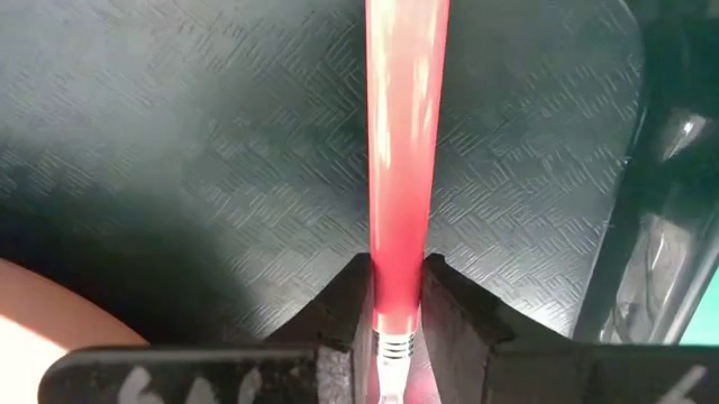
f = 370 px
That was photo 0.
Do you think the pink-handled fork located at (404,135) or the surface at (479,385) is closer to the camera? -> The nearer to the camera, of the pink-handled fork located at (404,135) and the surface at (479,385), is the surface at (479,385).
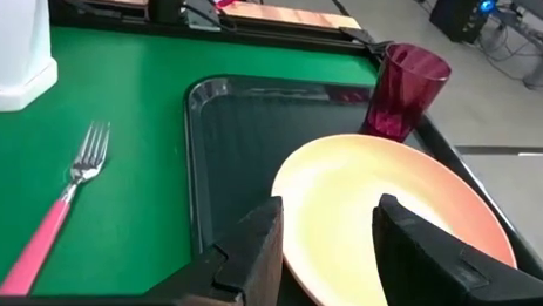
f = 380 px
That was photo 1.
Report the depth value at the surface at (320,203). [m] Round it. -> Seen from the camera, the surface at (320,203) lies at a depth of 0.40m.
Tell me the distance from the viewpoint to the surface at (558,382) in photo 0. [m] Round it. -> The distance from the camera to the surface at (558,382) in photo 0 is 0.04m.
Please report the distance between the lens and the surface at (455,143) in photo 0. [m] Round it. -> Measured from the camera, the surface at (455,143) in photo 0 is 0.12m away.
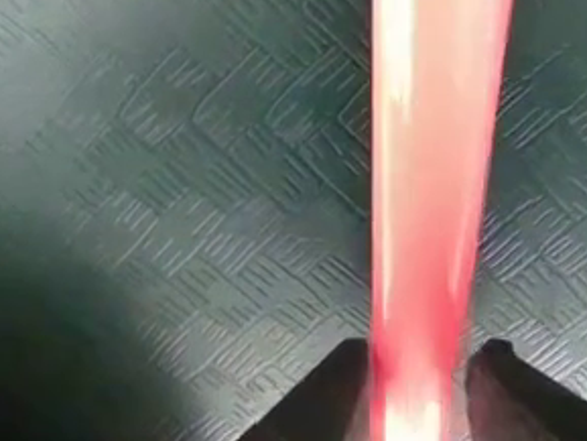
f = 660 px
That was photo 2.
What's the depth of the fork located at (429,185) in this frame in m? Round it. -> From where the picture was taken, the fork located at (429,185) is about 0.09m away.
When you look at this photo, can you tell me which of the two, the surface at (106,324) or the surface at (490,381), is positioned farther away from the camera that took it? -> Out of the surface at (106,324) and the surface at (490,381), the one further from the camera is the surface at (106,324).
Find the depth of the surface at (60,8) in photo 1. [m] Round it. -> Seen from the camera, the surface at (60,8) in photo 1 lies at a depth of 0.57m.
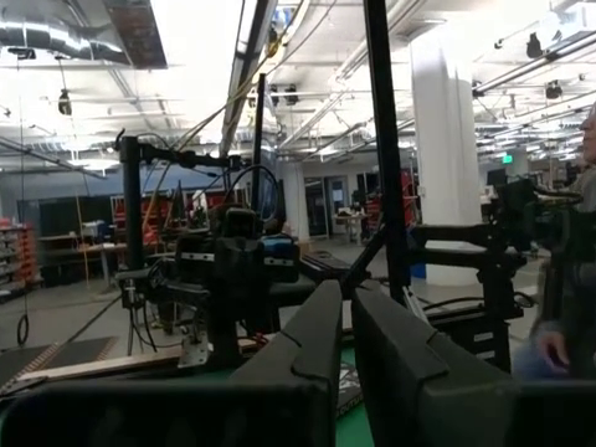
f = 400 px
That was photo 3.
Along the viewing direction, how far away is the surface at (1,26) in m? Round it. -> The surface at (1,26) appears at a camera distance of 2.65m.
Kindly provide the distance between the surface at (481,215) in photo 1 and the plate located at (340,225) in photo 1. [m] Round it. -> As the crow flies, the surface at (481,215) in photo 1 to the plate located at (340,225) in photo 1 is 0.16m.
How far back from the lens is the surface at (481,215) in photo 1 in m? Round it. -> The surface at (481,215) in photo 1 is at a depth of 0.39m.
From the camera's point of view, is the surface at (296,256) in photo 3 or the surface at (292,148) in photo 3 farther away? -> Out of the surface at (292,148) in photo 3 and the surface at (296,256) in photo 3, the one further from the camera is the surface at (292,148) in photo 3.
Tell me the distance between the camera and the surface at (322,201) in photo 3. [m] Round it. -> The camera is separated from the surface at (322,201) in photo 3 by 4.80m.
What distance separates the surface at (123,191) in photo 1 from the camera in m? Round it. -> The camera sees the surface at (123,191) in photo 1 at a depth of 0.38m.
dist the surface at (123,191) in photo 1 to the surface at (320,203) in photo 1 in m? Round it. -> The Euclidean distance from the surface at (123,191) in photo 1 to the surface at (320,203) in photo 1 measures 0.20m.
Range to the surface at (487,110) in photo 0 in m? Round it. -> The distance between the lens and the surface at (487,110) in photo 0 is 0.11m.
